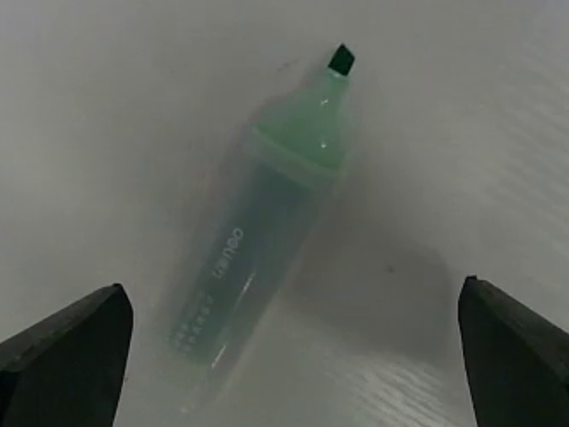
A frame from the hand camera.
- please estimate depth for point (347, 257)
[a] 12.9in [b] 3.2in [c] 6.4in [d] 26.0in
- c
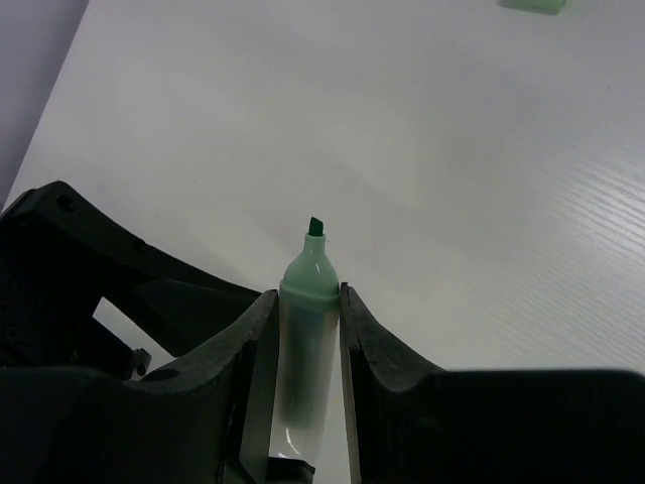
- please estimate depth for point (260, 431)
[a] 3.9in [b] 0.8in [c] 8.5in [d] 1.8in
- a
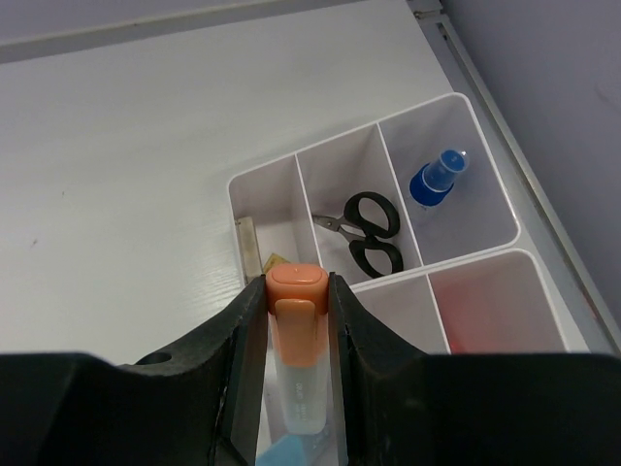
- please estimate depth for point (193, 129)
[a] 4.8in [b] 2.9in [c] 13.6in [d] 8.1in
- c
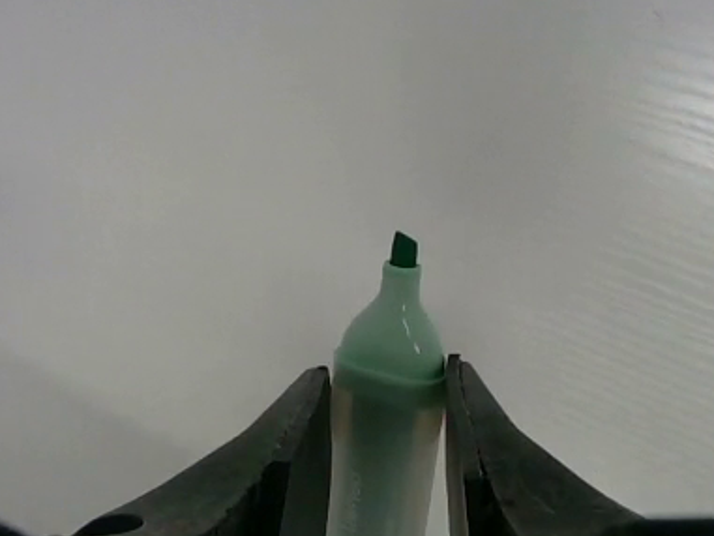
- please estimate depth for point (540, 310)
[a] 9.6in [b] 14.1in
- a
